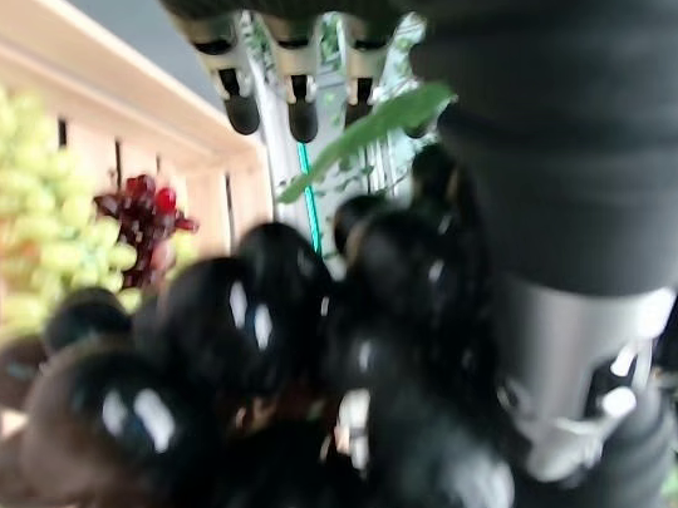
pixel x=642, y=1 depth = 43 millimetres.
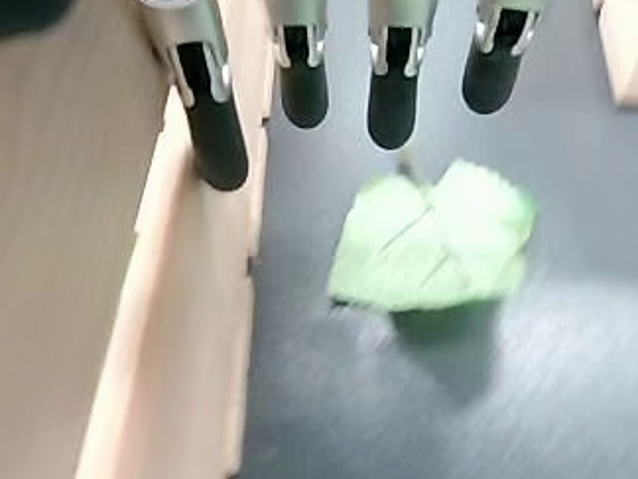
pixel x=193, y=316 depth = 127 millimetres.
